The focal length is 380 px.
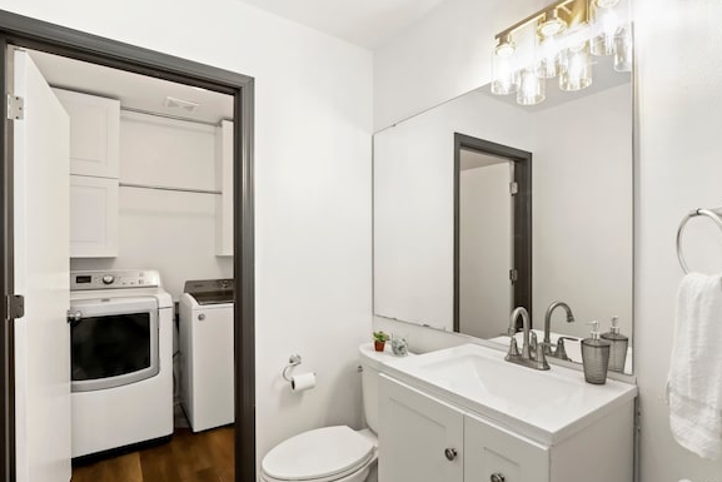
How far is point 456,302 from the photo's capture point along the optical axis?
1749 millimetres

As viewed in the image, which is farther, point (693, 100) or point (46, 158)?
point (46, 158)

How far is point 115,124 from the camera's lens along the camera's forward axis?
2.69m

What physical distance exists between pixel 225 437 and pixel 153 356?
2.47 feet

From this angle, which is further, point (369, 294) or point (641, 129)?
point (369, 294)

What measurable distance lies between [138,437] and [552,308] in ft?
8.32

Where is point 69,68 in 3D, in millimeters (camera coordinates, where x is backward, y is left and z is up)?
(-2319, 1744, 1033)

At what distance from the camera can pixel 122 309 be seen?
234 centimetres

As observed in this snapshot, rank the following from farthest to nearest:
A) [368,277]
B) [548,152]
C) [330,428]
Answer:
[368,277]
[330,428]
[548,152]

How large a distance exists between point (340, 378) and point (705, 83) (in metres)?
1.91

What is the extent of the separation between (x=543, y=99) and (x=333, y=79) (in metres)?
1.13

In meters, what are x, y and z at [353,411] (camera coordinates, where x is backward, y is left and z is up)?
(-2.15, 0.04, -0.96)

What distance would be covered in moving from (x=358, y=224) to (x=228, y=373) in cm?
148

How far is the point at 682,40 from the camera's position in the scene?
104 cm

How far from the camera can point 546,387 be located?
124 centimetres

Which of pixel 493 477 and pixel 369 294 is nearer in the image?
pixel 493 477

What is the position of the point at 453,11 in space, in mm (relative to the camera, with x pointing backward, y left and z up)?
(-1737, -423, 1045)

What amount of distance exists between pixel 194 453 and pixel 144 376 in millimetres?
586

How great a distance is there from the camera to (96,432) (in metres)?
2.27

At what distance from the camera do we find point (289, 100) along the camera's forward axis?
194 centimetres

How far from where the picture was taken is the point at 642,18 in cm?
113

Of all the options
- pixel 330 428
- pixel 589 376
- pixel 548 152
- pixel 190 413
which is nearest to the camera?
pixel 589 376

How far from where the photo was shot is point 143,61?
157 centimetres
